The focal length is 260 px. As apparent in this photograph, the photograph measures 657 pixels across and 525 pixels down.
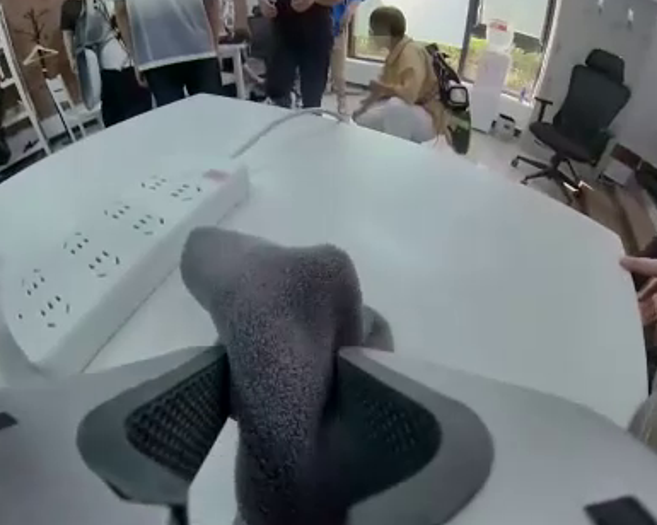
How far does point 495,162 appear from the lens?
208.3 cm

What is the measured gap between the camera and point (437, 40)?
2.46 meters

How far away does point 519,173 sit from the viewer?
6.600 feet

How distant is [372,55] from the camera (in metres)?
2.94

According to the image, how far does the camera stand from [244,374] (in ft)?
0.27

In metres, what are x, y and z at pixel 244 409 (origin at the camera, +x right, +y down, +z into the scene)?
(-0.028, 0.054, 0.085)

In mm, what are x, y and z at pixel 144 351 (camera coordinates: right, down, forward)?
(-127, 69, 154)

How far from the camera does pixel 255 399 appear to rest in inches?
3.27

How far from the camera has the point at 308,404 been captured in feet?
0.29

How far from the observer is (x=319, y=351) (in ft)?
0.29

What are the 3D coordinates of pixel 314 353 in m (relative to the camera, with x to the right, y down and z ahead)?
(-0.004, 0.031, 0.088)

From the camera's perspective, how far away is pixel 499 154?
219.9 centimetres
